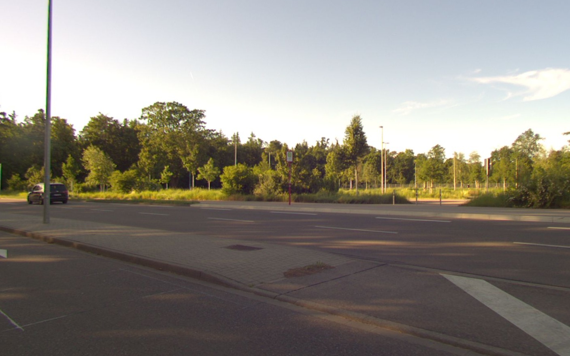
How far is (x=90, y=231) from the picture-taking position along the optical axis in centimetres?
1244

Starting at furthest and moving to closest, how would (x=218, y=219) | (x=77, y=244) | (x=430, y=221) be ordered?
(x=218, y=219), (x=430, y=221), (x=77, y=244)

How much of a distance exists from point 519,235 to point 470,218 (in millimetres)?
4662

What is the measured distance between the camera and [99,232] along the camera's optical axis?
12074 mm

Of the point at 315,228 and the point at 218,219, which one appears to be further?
the point at 218,219

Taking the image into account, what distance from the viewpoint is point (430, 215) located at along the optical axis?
15713 mm

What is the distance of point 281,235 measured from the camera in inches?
447

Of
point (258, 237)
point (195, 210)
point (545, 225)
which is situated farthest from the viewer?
point (195, 210)

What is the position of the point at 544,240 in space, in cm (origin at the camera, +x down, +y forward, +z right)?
(142, 911, 608)

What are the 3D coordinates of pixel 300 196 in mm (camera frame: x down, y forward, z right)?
(1423, 33013, 1334)

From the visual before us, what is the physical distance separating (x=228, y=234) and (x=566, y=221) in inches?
429

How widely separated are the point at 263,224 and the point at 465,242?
727cm

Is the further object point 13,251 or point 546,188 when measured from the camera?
point 546,188

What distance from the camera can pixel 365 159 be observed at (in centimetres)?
2986

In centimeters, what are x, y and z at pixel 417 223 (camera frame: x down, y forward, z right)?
(151, 1331, 445)

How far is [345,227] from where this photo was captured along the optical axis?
41.4ft

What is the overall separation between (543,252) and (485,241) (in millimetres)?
1647

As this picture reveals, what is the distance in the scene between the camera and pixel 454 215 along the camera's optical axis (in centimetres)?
1512

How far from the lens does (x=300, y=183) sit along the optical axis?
32780mm

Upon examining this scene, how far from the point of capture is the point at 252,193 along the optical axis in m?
35.2

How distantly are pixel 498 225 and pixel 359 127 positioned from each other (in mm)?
17530

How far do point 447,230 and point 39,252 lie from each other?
10.4 meters

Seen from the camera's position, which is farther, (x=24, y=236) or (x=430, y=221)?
(x=430, y=221)
